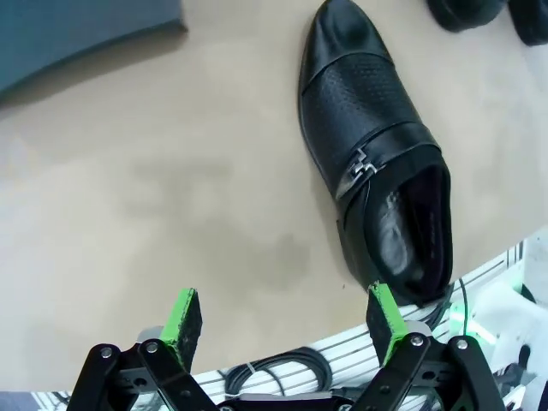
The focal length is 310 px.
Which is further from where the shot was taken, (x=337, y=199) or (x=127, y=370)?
(x=337, y=199)

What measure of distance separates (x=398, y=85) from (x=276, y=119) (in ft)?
0.360

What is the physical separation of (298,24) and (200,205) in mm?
192

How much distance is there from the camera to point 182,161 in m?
0.254

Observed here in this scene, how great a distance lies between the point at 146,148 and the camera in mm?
247

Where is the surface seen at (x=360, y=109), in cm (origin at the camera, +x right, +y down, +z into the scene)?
(6.4, -7.4, 21.7)

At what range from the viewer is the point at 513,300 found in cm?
45.1

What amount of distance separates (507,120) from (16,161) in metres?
0.568

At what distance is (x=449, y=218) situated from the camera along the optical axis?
21.5 centimetres

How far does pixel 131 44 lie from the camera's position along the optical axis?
0.763 ft

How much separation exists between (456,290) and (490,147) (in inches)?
12.01

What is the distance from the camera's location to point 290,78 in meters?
0.262

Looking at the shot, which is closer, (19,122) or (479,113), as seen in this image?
(19,122)

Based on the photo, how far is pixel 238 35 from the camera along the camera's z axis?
249mm

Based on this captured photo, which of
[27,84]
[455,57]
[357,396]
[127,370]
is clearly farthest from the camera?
[357,396]

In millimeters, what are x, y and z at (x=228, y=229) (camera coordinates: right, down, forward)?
(-39, 19, 268)

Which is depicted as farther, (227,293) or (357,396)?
(357,396)

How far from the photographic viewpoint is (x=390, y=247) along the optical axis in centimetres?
21.8

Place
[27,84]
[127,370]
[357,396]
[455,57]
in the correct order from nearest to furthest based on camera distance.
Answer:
[127,370] → [27,84] → [455,57] → [357,396]

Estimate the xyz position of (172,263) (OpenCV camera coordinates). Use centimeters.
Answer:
(-9.0, 4.9, 26.2)

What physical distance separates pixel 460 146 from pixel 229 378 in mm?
450

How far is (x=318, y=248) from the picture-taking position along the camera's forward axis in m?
0.284

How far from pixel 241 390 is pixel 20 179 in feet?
1.409
